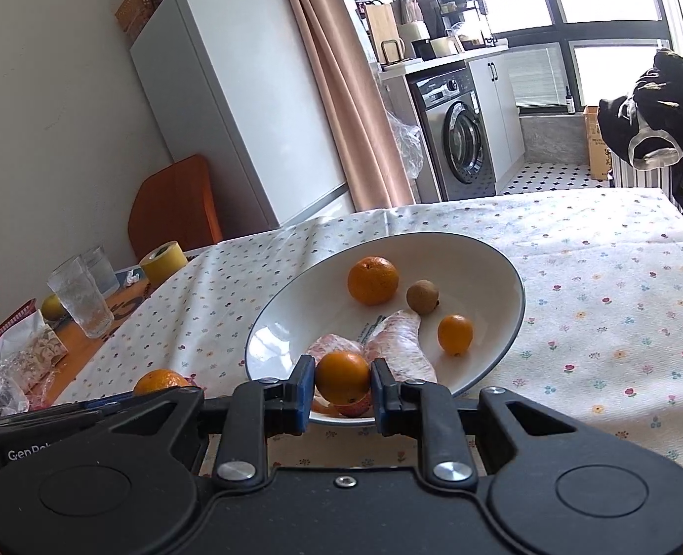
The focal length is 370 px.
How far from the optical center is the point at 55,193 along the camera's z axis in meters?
0.987

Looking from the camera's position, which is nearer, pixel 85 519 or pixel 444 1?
pixel 85 519

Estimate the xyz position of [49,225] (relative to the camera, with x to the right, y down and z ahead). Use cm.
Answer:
(-102.9, -18.2, 98.7)

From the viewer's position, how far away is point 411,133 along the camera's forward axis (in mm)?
1375

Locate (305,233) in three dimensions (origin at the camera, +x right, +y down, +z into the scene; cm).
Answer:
(-5.2, -6.5, 53.6)

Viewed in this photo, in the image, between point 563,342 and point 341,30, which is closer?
point 563,342

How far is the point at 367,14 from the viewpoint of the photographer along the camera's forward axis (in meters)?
1.295

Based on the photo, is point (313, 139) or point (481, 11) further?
point (481, 11)

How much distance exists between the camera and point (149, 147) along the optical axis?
1.226 meters

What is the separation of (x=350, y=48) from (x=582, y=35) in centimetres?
181.2

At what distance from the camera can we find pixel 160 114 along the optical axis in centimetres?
116.3

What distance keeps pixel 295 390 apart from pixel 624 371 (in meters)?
0.198

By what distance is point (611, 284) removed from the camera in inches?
9.02

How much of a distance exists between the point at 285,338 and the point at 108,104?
133.6cm

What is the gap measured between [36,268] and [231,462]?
1.383m

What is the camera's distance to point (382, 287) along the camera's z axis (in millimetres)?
301

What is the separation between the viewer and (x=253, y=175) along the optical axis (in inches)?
39.75

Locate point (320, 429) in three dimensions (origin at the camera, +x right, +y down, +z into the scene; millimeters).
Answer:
(-14, 99, 225)

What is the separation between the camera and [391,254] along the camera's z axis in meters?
0.330

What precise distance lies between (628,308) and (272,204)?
967mm

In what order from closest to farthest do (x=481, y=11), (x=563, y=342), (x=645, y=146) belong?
(x=563, y=342), (x=645, y=146), (x=481, y=11)

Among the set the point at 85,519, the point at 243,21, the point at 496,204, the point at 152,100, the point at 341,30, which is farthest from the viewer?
the point at 152,100

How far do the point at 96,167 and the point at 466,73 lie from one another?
181.8 cm
